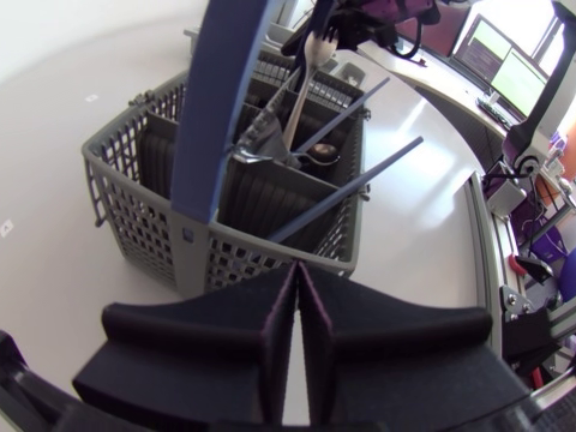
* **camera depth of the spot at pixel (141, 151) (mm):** 175
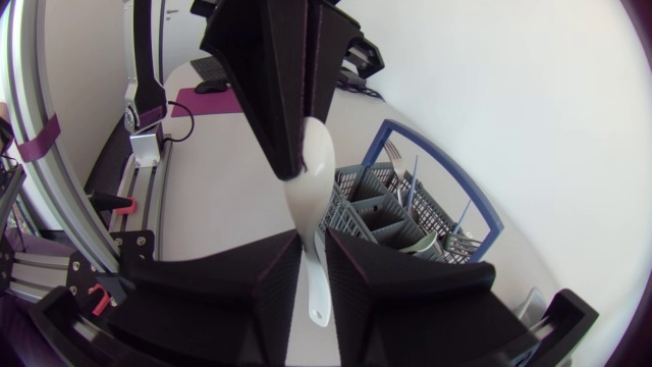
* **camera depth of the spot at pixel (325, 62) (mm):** 89
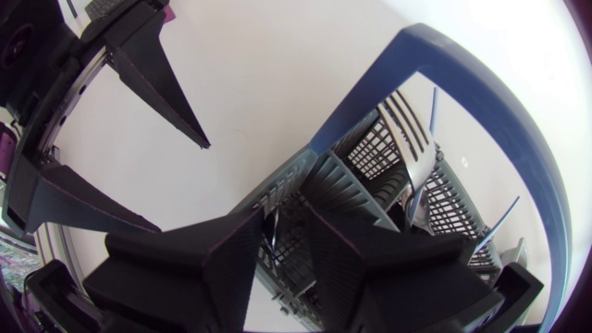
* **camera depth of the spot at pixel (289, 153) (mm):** 249
